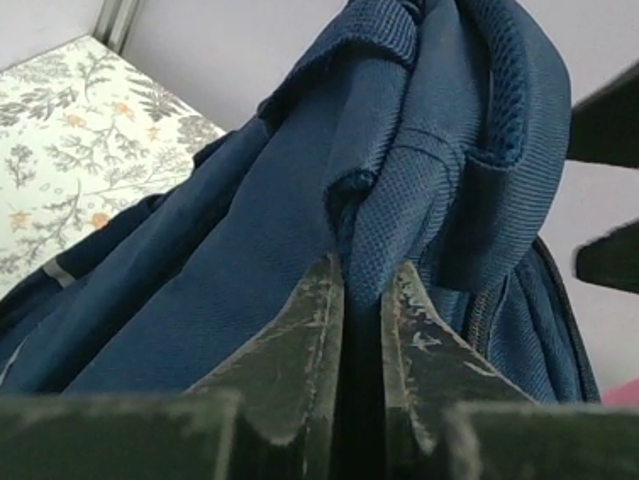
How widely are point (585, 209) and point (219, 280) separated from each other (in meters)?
0.641

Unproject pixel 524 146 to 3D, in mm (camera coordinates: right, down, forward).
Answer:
(42, -19, 147)

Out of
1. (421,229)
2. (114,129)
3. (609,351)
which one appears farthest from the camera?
(609,351)

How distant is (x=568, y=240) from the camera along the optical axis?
2.490 feet

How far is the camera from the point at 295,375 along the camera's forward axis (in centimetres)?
8.7

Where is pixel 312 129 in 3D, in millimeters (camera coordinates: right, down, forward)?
(-1, -26, 168)

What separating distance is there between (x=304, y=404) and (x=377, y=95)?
90mm

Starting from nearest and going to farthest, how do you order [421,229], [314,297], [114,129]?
[314,297]
[421,229]
[114,129]

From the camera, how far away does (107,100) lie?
2.524ft

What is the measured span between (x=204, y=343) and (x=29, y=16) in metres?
0.649

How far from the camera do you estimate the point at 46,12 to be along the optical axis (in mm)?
731

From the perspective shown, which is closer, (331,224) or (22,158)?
(331,224)

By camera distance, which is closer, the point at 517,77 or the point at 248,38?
the point at 517,77

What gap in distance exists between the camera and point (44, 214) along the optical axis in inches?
25.11

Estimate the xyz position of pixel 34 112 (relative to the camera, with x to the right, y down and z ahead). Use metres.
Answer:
(-0.272, -0.123, 0.711)

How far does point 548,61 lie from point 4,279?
516 mm

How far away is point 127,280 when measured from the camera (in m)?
0.193

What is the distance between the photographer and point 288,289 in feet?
0.504

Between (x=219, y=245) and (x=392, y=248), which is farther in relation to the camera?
(x=219, y=245)

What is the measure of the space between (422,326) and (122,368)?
9.2 centimetres

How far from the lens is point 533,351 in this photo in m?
0.187

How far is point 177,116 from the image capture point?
31.59 inches

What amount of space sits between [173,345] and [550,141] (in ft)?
0.307
